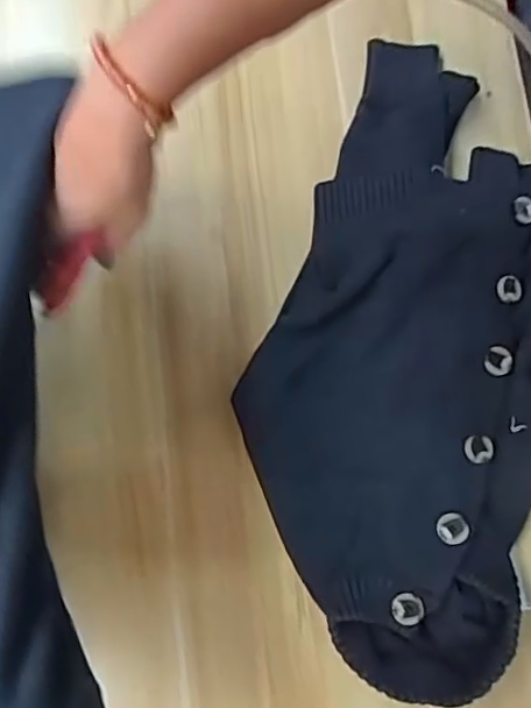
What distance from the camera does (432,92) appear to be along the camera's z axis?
725 millimetres

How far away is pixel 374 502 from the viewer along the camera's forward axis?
0.561 m

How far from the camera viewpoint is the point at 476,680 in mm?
504

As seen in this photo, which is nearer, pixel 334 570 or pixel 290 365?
pixel 334 570

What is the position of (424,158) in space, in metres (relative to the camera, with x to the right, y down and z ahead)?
(0.161, -0.192, 0.692)

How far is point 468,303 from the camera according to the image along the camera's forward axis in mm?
627

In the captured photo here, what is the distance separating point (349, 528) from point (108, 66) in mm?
387

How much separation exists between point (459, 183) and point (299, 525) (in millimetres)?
382

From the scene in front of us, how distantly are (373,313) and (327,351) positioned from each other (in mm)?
56

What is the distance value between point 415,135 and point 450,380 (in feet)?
0.880

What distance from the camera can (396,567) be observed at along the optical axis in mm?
543

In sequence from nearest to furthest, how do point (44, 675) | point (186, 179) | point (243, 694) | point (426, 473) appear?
1. point (44, 675)
2. point (243, 694)
3. point (426, 473)
4. point (186, 179)

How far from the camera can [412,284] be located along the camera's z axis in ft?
2.065

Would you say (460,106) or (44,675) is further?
(460,106)

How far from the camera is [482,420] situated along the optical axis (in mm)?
587

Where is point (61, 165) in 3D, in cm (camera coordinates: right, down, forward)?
(-12.2, -10.9, 40.4)

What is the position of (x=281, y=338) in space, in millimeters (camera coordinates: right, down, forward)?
(15, -12, 616)

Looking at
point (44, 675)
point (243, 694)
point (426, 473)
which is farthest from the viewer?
point (426, 473)

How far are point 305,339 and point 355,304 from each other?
0.058 metres

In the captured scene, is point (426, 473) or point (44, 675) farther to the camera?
point (426, 473)

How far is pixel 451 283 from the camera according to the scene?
63.3 centimetres

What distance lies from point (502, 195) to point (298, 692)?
51.6cm

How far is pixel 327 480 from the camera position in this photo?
568 millimetres
